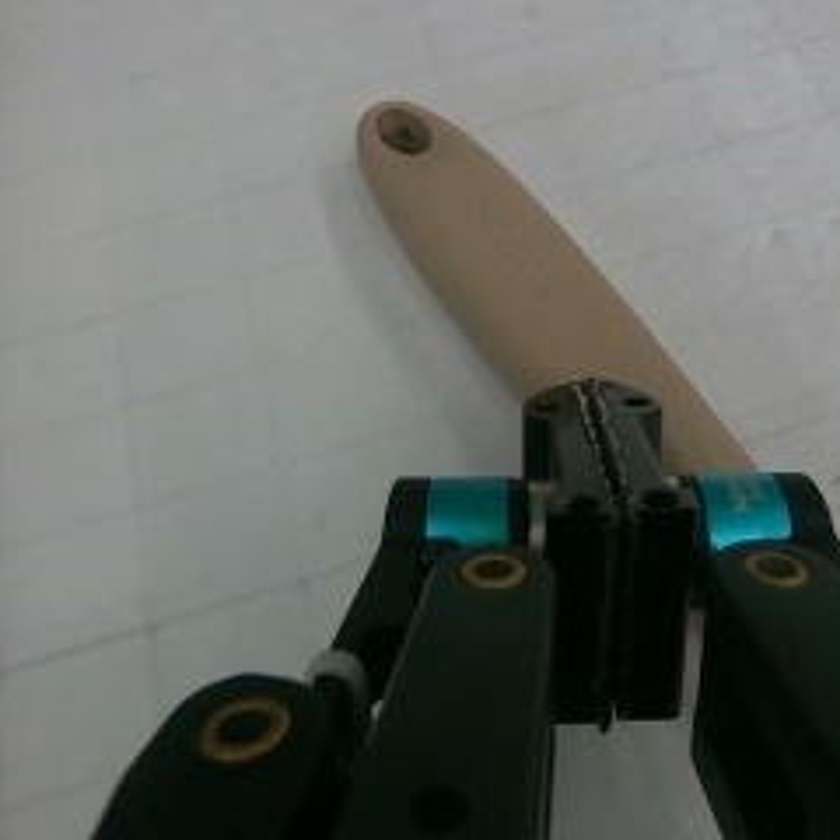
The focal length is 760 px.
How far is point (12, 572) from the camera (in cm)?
12.2
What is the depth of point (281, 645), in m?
0.114
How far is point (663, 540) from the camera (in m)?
0.076
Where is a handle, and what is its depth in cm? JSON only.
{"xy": [502, 246], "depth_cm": 12.0}
